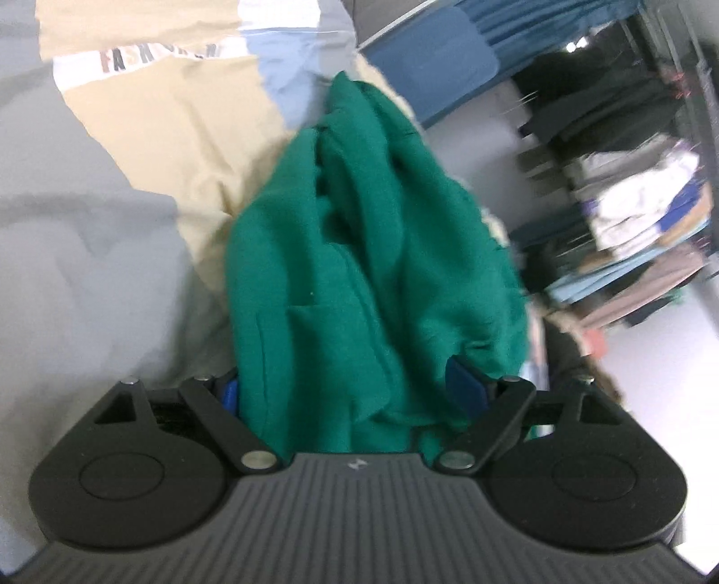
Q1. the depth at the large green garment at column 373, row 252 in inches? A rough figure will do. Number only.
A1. 10

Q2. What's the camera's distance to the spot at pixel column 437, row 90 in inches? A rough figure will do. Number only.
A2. 47

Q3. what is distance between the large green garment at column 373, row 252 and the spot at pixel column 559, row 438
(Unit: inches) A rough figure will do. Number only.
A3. 8

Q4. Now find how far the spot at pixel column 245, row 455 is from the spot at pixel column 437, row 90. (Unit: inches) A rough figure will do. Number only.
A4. 57

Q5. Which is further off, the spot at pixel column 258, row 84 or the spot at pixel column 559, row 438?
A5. spot at pixel column 258, row 84

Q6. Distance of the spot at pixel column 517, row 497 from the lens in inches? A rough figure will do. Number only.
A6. 2

